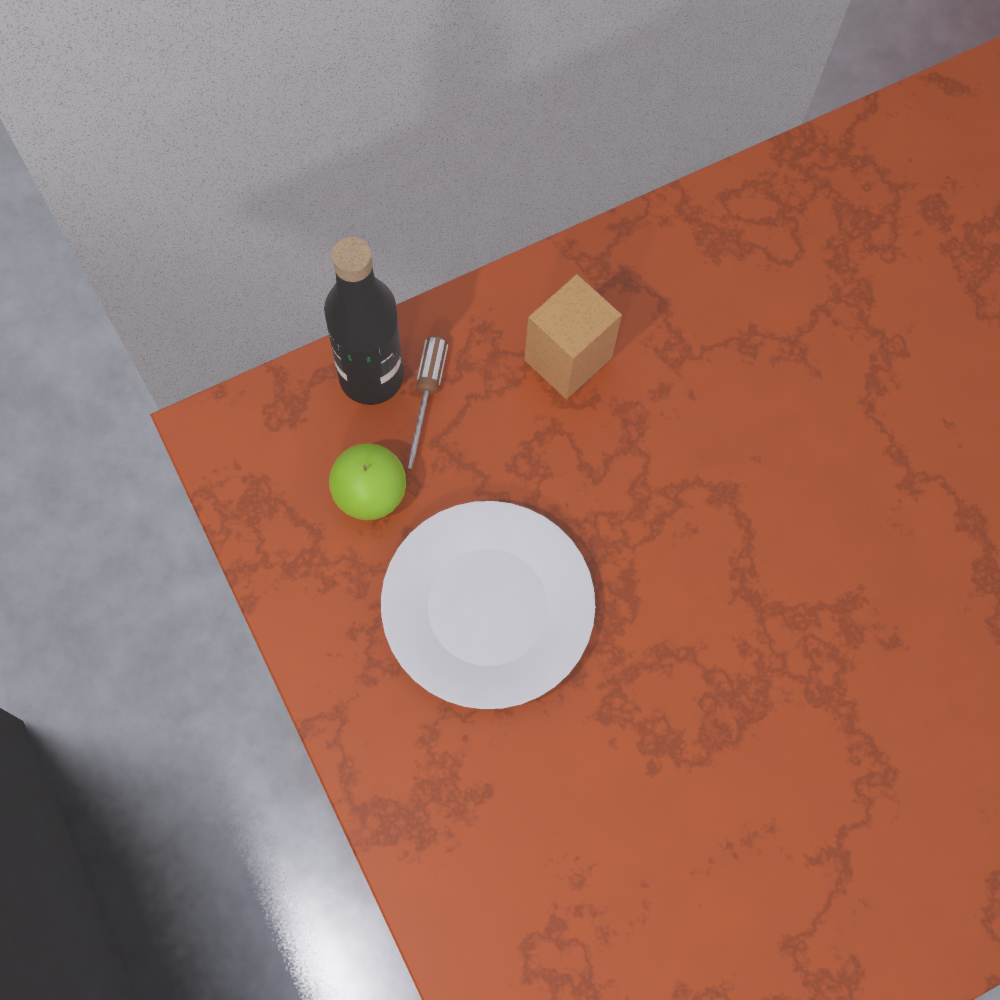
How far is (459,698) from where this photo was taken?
47.11 inches

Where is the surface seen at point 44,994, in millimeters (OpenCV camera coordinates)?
(-470, 510, 1461)

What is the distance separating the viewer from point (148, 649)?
199.2 cm

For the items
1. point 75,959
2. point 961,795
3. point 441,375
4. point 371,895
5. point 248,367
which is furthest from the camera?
point 248,367

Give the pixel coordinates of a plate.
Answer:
[488,605]

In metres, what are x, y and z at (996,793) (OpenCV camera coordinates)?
(0.420, 0.249, 1.198)

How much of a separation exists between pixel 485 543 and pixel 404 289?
3.083 feet

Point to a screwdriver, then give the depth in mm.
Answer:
[428,381], 1286 mm

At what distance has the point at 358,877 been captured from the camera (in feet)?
6.230

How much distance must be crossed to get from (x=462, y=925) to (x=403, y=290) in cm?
117.1

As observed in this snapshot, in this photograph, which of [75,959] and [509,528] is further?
[75,959]

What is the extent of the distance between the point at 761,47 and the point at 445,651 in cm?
114.7

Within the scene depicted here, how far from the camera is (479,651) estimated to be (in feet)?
4.014

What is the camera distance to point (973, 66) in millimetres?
1431

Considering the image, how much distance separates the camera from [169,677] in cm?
198.0

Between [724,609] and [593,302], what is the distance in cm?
29.3

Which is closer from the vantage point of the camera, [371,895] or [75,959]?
[75,959]

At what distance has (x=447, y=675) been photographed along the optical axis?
3.964ft

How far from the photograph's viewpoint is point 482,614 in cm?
123.4
